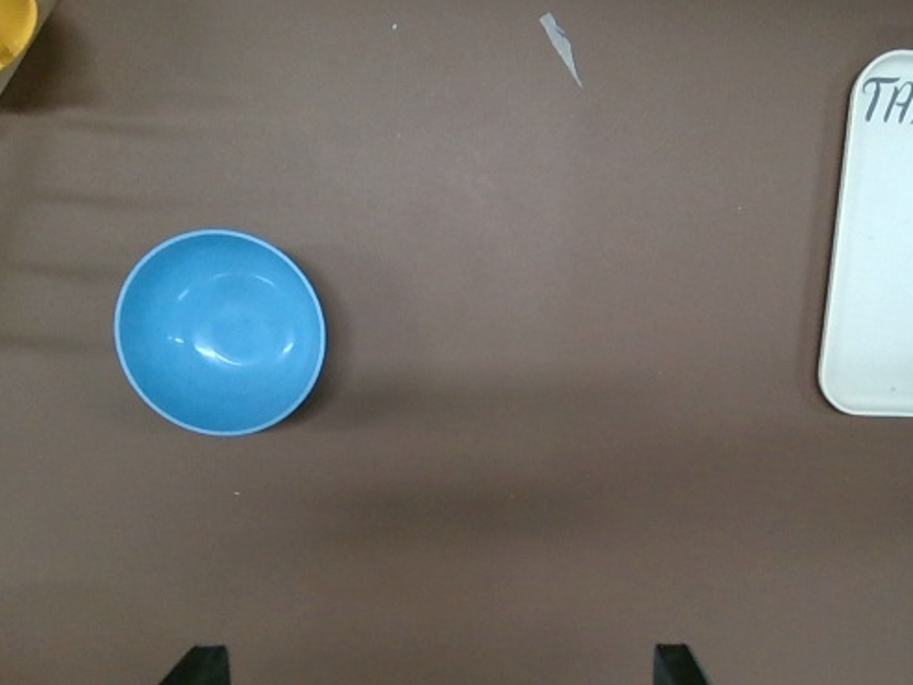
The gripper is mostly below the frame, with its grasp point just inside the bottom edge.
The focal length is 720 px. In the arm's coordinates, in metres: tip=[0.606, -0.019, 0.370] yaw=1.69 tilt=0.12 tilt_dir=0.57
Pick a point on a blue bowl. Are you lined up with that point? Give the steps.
Blue bowl: at (217, 324)
Spot straight below the gripper: (448, 374)
Error right in the image ≈ -0.161 m
Error up in the image ≈ 0.041 m
Image right, in the arm's axes = (cos(yaw), sin(yaw)) = (cos(1.69), sin(1.69)) = (-0.119, 0.993)
Image up, in the arm's axes = (-sin(yaw), cos(yaw)) = (-0.993, -0.119)
Move = error right · image right + error up · image up = -0.161 · (-0.119, 0.993) + 0.041 · (-0.993, -0.119) = (-0.022, -0.165) m
Target = tip + move = (0.606, -0.019) + (-0.022, -0.165) = (0.584, -0.184) m
Length of the move = √((-0.022)² + (-0.165)²) = 0.166 m
Lined up (within 0.02 m)? 0.166 ≥ 0.02, so no
